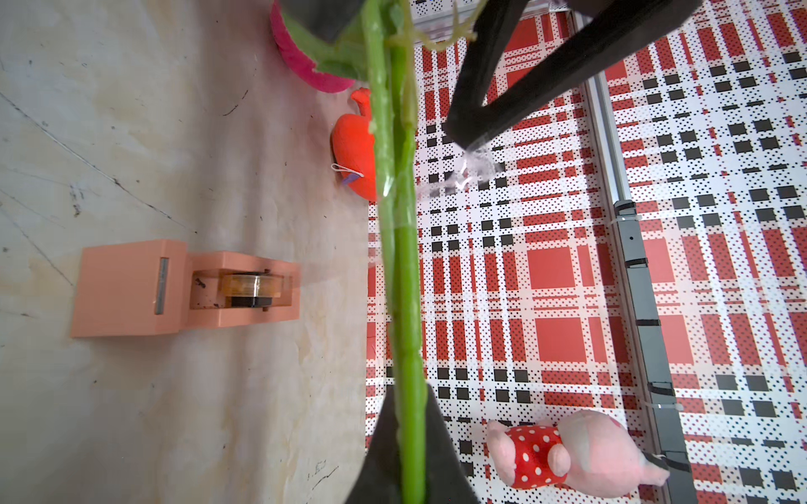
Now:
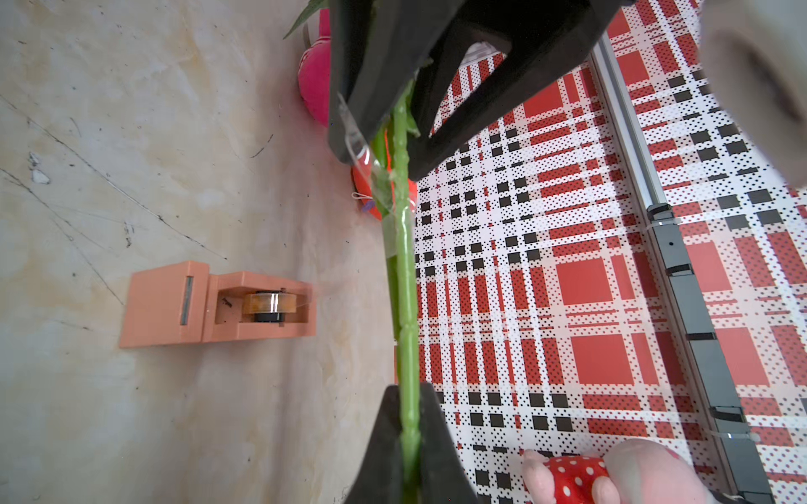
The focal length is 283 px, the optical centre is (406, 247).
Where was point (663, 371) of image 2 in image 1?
[612, 350]
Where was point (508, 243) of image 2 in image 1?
[484, 227]
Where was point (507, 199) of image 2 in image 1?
[486, 183]
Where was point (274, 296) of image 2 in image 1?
[257, 279]
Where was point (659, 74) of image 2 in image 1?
[636, 74]
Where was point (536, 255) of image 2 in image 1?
[509, 240]
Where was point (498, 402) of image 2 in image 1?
[465, 377]
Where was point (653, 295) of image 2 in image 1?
[610, 284]
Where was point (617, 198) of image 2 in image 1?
[587, 191]
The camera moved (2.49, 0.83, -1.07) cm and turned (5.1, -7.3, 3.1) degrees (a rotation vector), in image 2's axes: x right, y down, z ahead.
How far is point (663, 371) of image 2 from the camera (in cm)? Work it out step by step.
In image 1: (612, 350)
Lens distortion: small, but non-square pixels can throw off triangulation
Depth ≈ 40.0 cm
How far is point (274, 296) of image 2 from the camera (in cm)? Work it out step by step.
In image 1: (257, 279)
Lens distortion: small
Without the rotation = (257, 279) rotated by (-5.1, 7.3, -3.1) degrees = (301, 309)
Disparity in x = 301 − 274 = 27 px
Pixels from centre = 301 − 406 = -105 px
Depth = (focal length × move right − pixels from centre × move ahead) / disparity = (283 × 2.49 − (-105) × (-1.07)) / 27 = (704.67 − 112.35) / 27 = 592.32 / 27 = 21.9 cm
